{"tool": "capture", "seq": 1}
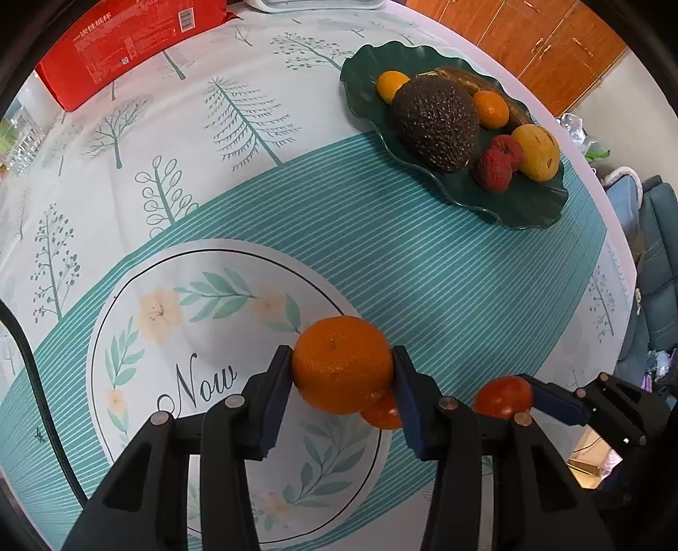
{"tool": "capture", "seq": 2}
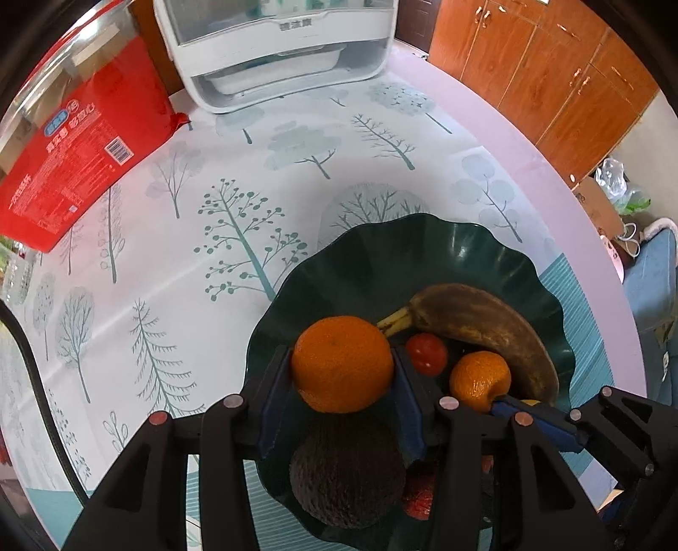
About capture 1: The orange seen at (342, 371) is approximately 4.2 cm in width.
